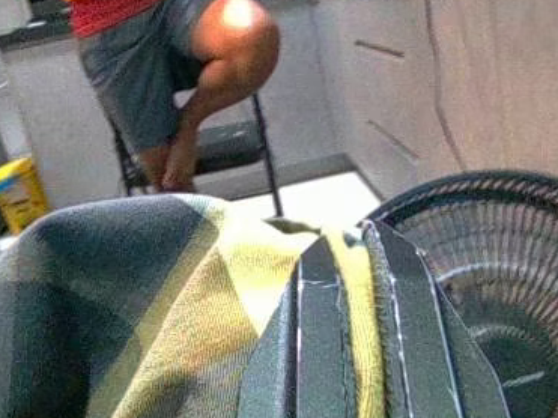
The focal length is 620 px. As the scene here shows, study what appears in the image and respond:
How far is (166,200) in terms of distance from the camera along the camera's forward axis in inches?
4.94

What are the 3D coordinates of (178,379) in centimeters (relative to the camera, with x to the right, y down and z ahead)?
(-1.7, 2.9, 10.7)

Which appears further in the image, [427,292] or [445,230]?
[445,230]

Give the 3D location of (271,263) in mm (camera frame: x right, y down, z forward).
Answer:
(-1, 10, 116)

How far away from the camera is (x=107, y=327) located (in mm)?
120

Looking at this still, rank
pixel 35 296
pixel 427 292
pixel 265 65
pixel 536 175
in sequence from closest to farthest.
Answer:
pixel 427 292 → pixel 35 296 → pixel 536 175 → pixel 265 65

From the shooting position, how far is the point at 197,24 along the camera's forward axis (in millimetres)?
1228

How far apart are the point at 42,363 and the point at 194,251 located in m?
0.034

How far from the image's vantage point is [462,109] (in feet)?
3.592

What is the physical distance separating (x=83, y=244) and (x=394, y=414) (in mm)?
76

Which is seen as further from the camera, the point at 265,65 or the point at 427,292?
the point at 265,65

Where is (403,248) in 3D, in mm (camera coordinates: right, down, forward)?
(19, 6, 94)

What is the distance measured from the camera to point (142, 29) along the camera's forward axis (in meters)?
1.295

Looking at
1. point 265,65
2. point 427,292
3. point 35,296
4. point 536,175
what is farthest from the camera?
point 265,65

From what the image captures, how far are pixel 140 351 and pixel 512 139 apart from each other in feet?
2.977

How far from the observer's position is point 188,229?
0.409 ft

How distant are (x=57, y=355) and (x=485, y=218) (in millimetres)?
447

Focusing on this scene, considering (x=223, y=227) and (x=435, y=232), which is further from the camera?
(x=435, y=232)

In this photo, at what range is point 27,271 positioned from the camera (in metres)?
0.120

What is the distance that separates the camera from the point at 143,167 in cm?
141.8

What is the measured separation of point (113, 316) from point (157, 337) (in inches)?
0.47

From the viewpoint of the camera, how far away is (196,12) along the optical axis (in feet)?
4.025

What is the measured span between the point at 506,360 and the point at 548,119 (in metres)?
0.435
